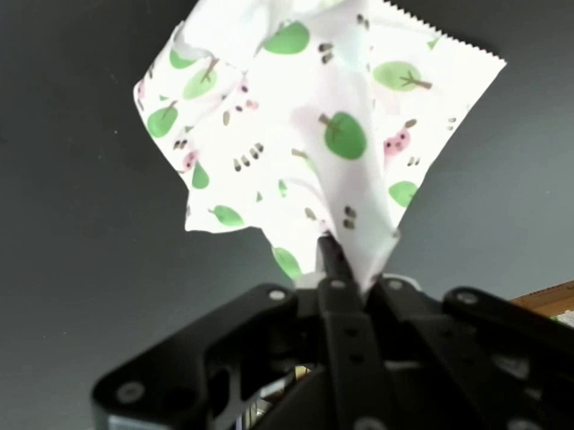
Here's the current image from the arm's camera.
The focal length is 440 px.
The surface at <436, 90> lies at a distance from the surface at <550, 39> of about 5.0 centimetres.
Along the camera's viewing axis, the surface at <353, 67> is 15.7 centimetres out.
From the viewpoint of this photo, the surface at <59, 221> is 24.8 centimetres away.
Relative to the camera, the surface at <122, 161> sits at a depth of 21.8 centimetres.
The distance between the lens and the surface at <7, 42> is 16.5 centimetres.
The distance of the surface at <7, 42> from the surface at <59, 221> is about 11.1 centimetres.
